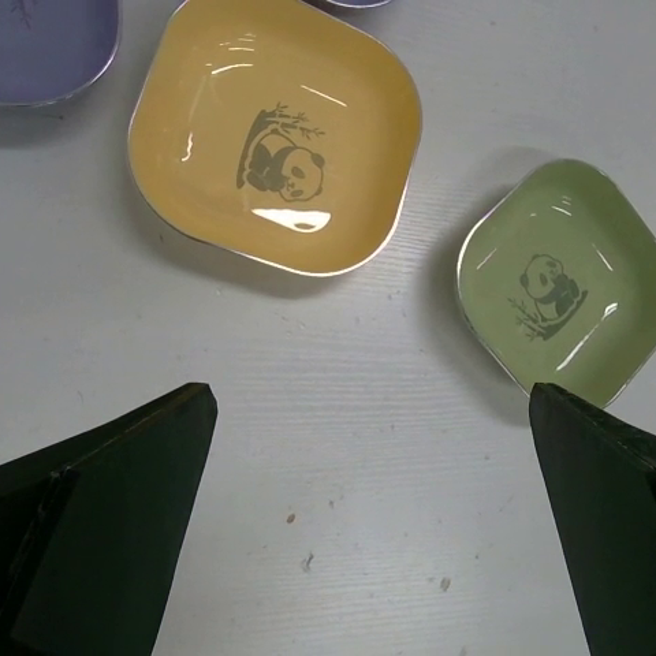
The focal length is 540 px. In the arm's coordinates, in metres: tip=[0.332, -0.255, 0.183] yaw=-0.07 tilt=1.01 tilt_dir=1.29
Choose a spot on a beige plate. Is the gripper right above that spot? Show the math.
Beige plate: pixel (275, 129)
Spot straight below the gripper: (289, 389)
Gap right in the picture ~ -0.010 m
Gap up in the picture ~ 0.150 m
Picture right, in the arm's axes = (cos(yaw), sin(yaw)) = (cos(-0.07), sin(-0.07)) = (0.998, -0.070)
Picture up, in the arm's axes = (-sin(yaw), cos(yaw)) = (0.070, 0.998)
Move = gap right * picture right + gap up * picture up = -0.010 * (0.998, -0.070) + 0.150 * (0.070, 0.998) = (0.001, 0.150) m
Target = tip + move = (0.332, -0.255) + (0.001, 0.150) = (0.333, -0.105) m
Distance to move = sqrt(0.001**2 + 0.150**2) = 0.150 m
Lined up (within 0.02 m)? 0.150 >= 0.02, so no
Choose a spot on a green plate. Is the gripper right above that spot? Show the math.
Green plate: pixel (567, 286)
Spot straight below the gripper: (289, 389)
Gap right in the picture ~ 0.188 m
Gap up in the picture ~ 0.067 m
Picture right, in the arm's axes = (cos(yaw), sin(yaw)) = (cos(-0.07), sin(-0.07)) = (0.998, -0.070)
Picture up, in the arm's axes = (-sin(yaw), cos(yaw)) = (0.070, 0.998)
Move = gap right * picture right + gap up * picture up = 0.188 * (0.998, -0.070) + 0.067 * (0.070, 0.998) = (0.192, 0.054) m
Target = tip + move = (0.332, -0.255) + (0.192, 0.054) = (0.524, -0.201) m
Distance to move = sqrt(0.192**2 + 0.054**2) = 0.199 m
Lined up (within 0.02 m)? 0.199 >= 0.02, so no
